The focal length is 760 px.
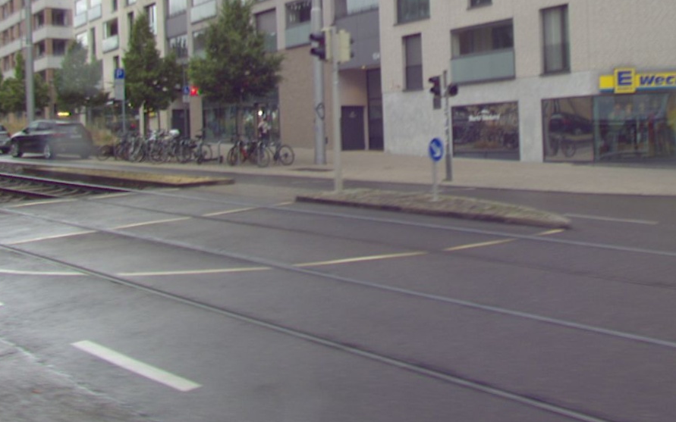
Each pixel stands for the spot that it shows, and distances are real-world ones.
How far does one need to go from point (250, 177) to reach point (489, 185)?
8673 mm

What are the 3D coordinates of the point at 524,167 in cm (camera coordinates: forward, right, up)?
(2714, 679, 155)

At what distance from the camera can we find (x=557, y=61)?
25.9m

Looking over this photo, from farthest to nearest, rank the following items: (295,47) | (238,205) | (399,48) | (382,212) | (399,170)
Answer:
(295,47)
(399,48)
(399,170)
(238,205)
(382,212)

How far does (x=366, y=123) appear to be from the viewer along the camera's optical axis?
3771cm

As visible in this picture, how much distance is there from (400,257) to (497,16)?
807 inches

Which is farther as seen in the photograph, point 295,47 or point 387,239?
point 295,47

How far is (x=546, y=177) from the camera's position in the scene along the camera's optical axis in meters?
23.5

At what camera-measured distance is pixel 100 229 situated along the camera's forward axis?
12.4 m

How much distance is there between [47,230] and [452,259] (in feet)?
22.6

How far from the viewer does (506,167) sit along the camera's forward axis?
27848 mm

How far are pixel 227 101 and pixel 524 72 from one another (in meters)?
11.1

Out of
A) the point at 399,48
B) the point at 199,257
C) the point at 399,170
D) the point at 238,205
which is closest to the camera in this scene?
the point at 199,257

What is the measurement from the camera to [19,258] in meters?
10.1

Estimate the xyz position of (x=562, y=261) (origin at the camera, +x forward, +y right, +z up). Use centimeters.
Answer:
(867, 258, -55)

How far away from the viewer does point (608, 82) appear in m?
24.3

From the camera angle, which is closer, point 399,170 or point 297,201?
point 297,201

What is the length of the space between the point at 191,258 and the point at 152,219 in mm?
4258

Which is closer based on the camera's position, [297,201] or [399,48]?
[297,201]

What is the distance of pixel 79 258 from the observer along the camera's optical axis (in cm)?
987

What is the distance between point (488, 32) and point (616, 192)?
11.2 metres

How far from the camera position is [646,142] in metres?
60.6

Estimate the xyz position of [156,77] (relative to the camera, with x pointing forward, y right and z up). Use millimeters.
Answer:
(36276, -8643, 6214)
